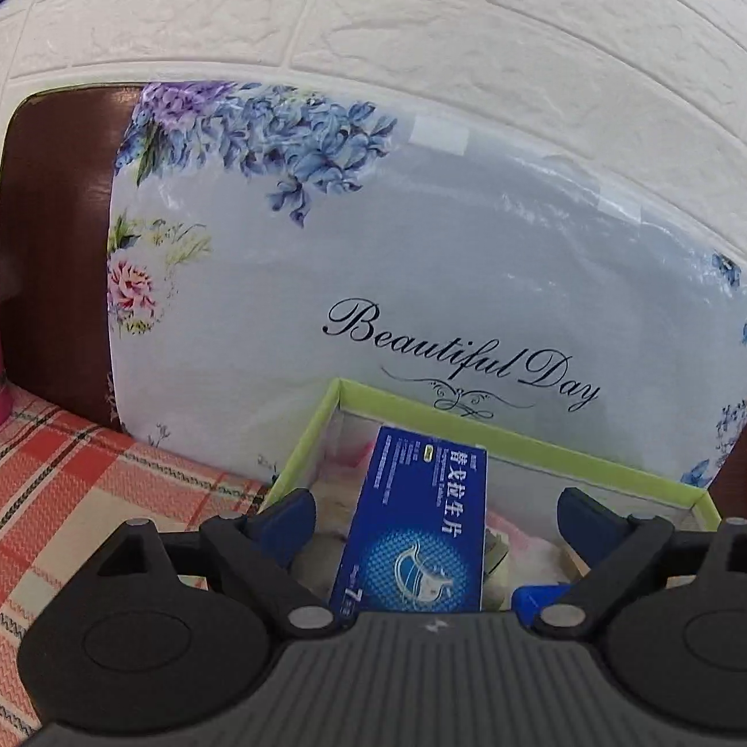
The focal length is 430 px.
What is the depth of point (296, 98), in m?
0.182
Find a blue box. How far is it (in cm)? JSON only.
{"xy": [414, 548], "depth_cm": 16.3}
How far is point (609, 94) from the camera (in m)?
0.197
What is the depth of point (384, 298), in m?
0.231
